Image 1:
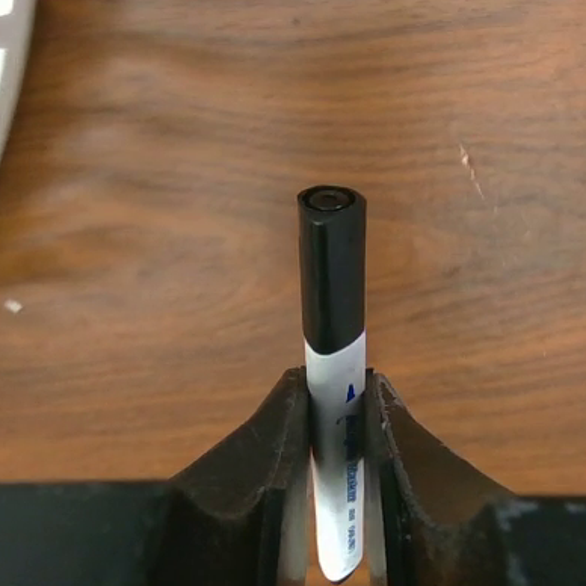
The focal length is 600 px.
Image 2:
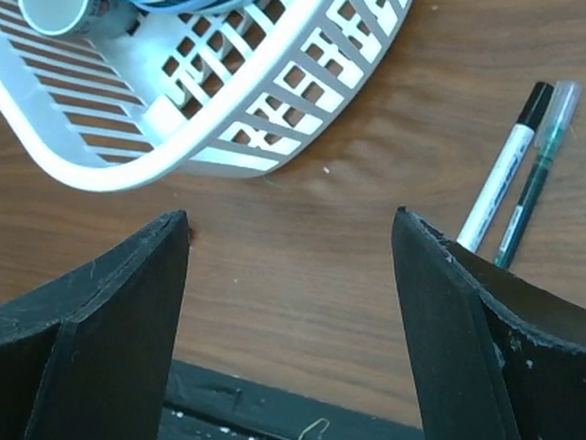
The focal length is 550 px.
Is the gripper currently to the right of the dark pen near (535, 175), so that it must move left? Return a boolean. false
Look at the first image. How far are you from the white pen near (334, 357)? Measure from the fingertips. The gap between the jaw tips and the white pen near (334, 357) is about 1.4 inches.
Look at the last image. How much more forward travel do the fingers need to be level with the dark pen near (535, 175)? Projected onto the approach axis, the distance from the fingertips to the dark pen near (535, 175) comes to 4.9 inches.
